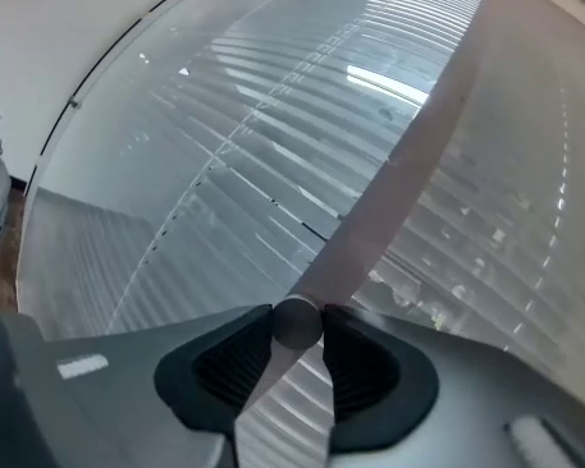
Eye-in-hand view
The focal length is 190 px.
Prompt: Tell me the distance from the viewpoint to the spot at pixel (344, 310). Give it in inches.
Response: 3.8 in

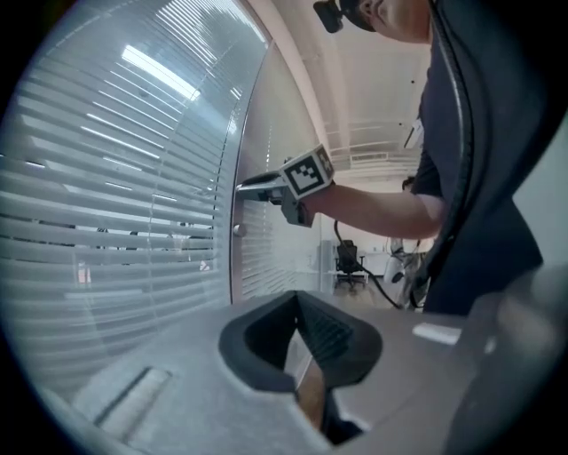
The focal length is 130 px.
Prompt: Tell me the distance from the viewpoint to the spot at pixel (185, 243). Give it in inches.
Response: 7.7 in

